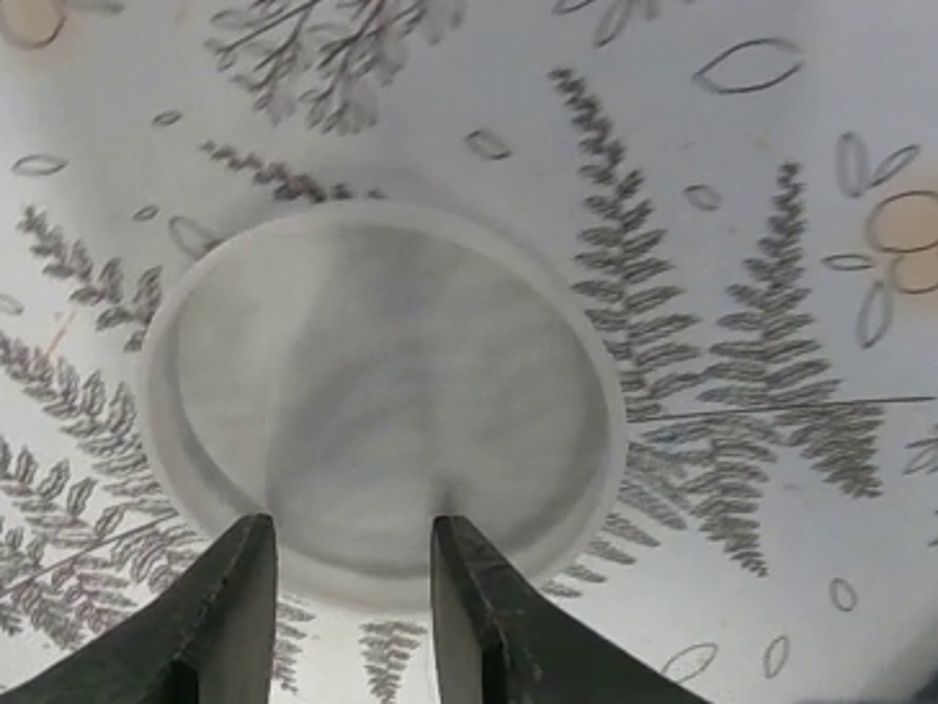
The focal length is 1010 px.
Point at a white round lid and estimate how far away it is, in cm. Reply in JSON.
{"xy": [367, 370], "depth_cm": 13.9}
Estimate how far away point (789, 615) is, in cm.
14.9
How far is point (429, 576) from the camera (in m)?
0.157
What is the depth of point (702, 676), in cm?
15.9
